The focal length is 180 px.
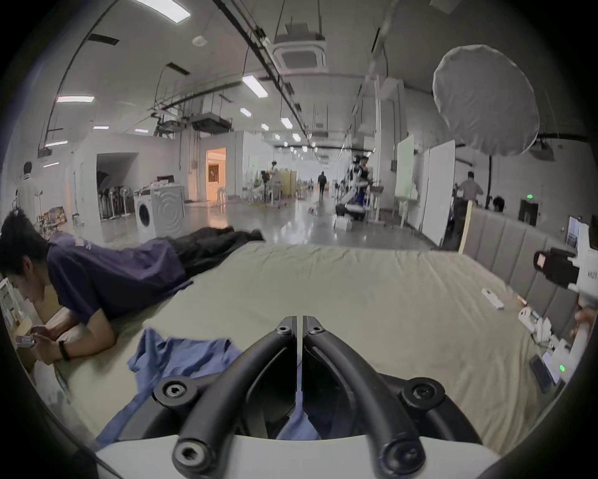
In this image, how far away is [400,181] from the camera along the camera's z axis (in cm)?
373.2

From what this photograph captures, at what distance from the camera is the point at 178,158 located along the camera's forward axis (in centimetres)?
585.7

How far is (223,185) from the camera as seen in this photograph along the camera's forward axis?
6848 mm

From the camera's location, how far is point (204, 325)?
15.76 inches

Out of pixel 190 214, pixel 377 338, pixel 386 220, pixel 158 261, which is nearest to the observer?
pixel 377 338

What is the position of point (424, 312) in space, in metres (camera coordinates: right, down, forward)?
(0.411, 0.238, 0.458)

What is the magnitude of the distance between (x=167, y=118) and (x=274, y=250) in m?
7.756

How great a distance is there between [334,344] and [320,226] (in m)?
3.427

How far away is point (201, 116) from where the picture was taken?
4807mm

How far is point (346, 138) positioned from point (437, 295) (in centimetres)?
783.4

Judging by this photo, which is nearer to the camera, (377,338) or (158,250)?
(377,338)

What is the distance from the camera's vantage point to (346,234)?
3.001 metres

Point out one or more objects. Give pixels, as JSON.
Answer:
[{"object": "person", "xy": [106, 278]}]

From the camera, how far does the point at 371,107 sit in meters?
5.297

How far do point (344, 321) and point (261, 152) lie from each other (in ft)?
26.346

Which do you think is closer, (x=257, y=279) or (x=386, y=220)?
(x=257, y=279)

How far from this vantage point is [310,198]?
6819mm

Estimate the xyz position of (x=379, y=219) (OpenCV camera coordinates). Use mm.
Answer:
(2045, -534, 4228)
